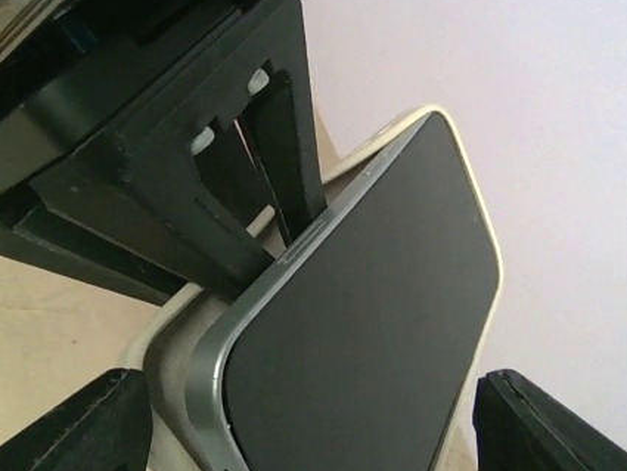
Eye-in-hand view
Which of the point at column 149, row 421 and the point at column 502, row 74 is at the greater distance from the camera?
The point at column 502, row 74
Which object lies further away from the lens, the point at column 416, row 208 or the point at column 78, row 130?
The point at column 416, row 208
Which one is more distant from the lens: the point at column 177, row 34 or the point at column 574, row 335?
The point at column 574, row 335
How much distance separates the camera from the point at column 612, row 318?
48.7 centimetres
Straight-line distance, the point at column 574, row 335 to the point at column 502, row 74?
24.1 centimetres
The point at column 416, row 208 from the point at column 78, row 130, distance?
10.4 centimetres
